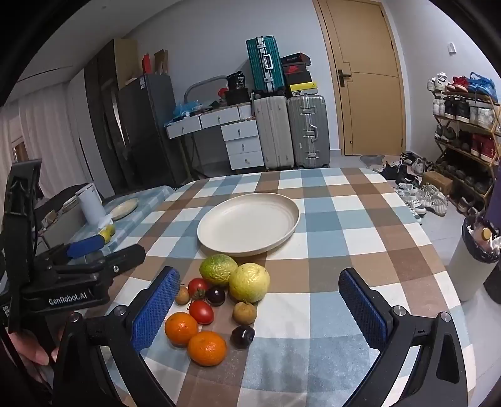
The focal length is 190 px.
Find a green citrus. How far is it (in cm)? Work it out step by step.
Location: (218, 269)
Opposite edges: (209, 283), (225, 254)
Apparent span = √((225 - 209)² + (283 - 254)²) = 33 px
Physical span ≈ 4.5 cm
Depth = focal length · physical span / apparent span = 190 · 4.5 / 33 = 25.9 cm
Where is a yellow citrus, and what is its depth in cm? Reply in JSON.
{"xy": [250, 282], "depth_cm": 21.2}
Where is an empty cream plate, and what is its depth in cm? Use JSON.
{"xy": [249, 225], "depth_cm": 37.8}
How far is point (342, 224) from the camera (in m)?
0.335
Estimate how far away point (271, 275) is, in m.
0.267
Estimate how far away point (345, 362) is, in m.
0.140
